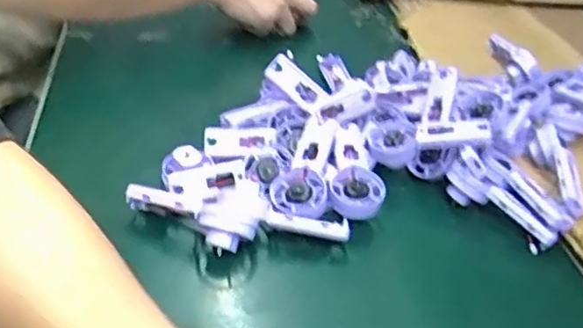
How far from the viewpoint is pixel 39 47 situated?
2.384 ft

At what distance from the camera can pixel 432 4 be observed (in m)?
0.790

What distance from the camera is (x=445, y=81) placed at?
488 mm

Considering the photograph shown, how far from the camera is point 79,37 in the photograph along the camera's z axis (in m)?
0.626

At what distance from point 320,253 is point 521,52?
1.146 ft

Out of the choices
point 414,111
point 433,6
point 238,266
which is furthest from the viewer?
point 433,6

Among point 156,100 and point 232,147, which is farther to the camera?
point 156,100

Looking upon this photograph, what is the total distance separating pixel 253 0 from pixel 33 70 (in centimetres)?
31.0

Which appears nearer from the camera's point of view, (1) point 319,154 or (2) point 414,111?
(1) point 319,154

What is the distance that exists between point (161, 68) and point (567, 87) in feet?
1.328

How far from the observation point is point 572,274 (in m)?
0.406

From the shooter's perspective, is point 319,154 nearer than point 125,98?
Yes

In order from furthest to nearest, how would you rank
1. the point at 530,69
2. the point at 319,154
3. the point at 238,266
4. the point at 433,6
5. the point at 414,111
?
the point at 433,6
the point at 530,69
the point at 414,111
the point at 319,154
the point at 238,266

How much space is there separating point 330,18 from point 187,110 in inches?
11.04

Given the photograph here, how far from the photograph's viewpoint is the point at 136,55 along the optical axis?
2.059ft

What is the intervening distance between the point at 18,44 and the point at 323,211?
48.8cm

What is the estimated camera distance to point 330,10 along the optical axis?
77.1cm

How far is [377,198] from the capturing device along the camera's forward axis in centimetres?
42.8

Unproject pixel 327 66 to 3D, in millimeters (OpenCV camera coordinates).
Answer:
(38, -103, 625)

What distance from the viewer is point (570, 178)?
43.7cm

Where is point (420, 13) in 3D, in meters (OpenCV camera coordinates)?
(0.173, -0.201, 0.792)

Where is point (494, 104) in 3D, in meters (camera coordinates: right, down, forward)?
(0.166, -0.049, 0.478)

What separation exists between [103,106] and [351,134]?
0.226 metres
